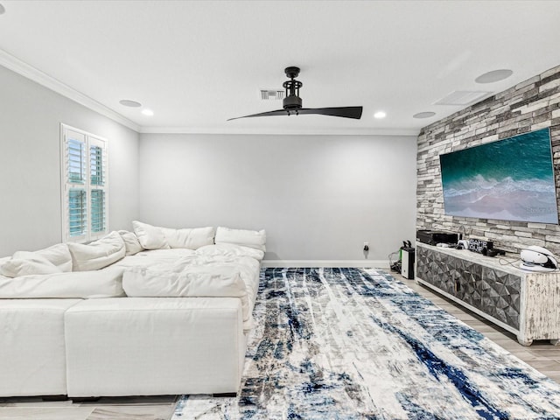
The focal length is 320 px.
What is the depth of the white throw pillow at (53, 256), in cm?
306.1
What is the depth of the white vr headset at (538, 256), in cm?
282.8
